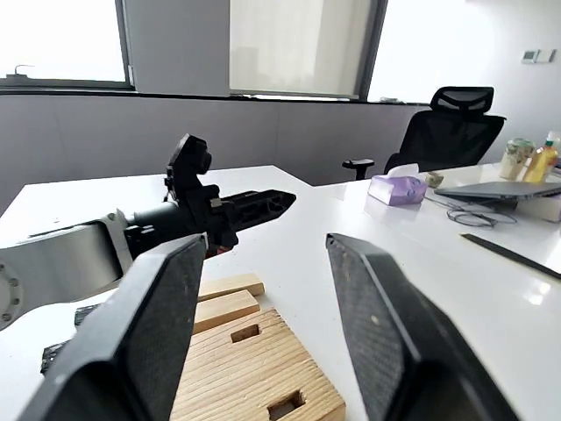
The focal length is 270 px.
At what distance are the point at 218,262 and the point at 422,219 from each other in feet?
1.68

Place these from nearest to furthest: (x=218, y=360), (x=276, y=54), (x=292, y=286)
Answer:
(x=218, y=360) → (x=292, y=286) → (x=276, y=54)

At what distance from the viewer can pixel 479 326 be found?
36.3cm

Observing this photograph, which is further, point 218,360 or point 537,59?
point 537,59

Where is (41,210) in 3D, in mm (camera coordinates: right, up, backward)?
(-530, 36, -606)

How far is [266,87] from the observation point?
160.1cm

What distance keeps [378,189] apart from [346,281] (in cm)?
74.6

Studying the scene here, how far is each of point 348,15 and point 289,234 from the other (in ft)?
5.73

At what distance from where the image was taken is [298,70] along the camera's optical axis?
5.392 ft

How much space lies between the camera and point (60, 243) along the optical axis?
169 millimetres

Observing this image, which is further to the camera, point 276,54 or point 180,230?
point 276,54

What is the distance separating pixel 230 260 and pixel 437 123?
5.464ft

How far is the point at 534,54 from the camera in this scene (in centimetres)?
158.9

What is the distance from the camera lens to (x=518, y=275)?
0.47m

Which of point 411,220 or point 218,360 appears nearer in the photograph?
point 218,360

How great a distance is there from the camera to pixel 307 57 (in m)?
1.63

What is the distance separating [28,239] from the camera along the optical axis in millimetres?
166

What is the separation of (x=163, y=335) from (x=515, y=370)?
415mm

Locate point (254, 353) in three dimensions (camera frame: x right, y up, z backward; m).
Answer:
(-0.021, -0.138, -0.288)

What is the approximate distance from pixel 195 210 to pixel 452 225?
2.124 ft

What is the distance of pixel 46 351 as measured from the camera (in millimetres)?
280

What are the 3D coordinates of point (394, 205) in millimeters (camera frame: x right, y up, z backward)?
(331, 56, -735)

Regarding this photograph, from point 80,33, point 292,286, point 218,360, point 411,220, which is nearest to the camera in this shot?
point 218,360
